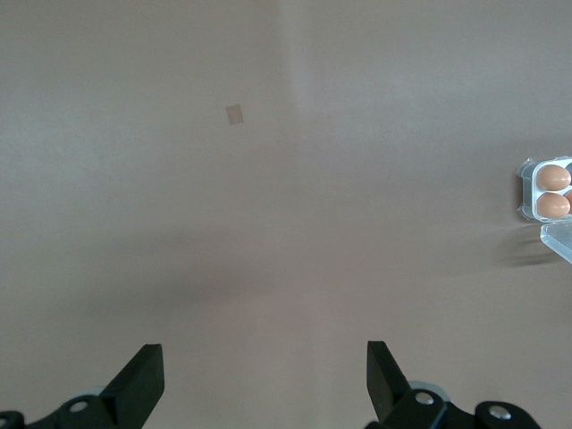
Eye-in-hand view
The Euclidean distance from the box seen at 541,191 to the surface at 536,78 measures 183mm.
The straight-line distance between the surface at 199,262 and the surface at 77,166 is 254mm.
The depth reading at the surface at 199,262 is 596mm.
